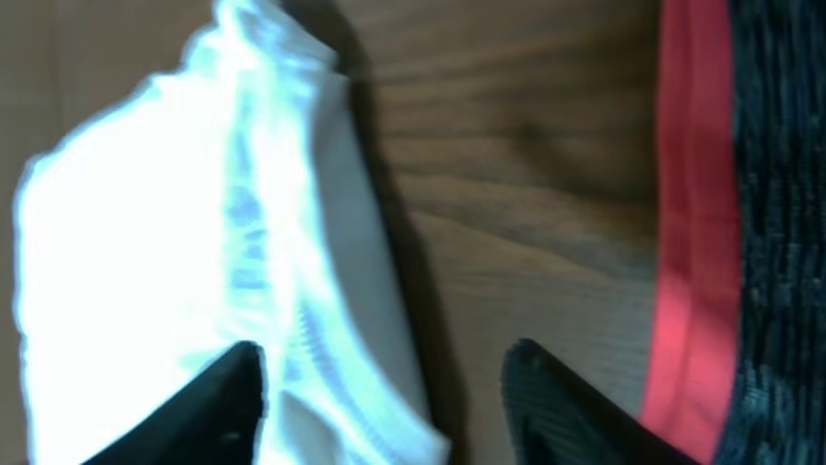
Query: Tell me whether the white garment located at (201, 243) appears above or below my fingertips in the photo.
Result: Above.
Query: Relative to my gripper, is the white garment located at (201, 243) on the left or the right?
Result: Left.
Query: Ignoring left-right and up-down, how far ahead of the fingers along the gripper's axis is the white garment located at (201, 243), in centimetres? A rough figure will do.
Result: About 8 centimetres.
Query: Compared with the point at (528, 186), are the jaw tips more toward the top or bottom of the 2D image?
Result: Bottom.
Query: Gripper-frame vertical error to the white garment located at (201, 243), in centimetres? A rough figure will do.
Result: 2 centimetres down.
